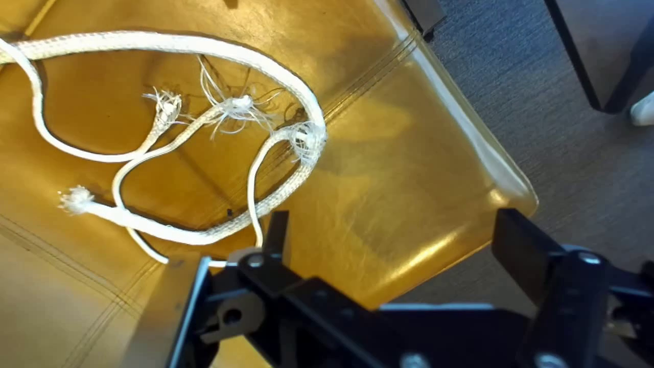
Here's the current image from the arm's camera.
Checking the spot at pixel (611, 153) against the spot at pixel (98, 28), the farther from the camera turns out to be the spot at pixel (611, 153).
Checking the spot at pixel (312, 147) against the spot at pixel (607, 183), the farther from the camera turns out to be the spot at pixel (607, 183).
Checking the spot at pixel (599, 245) against the spot at pixel (133, 150), the farther from the camera turns out to be the spot at pixel (599, 245).
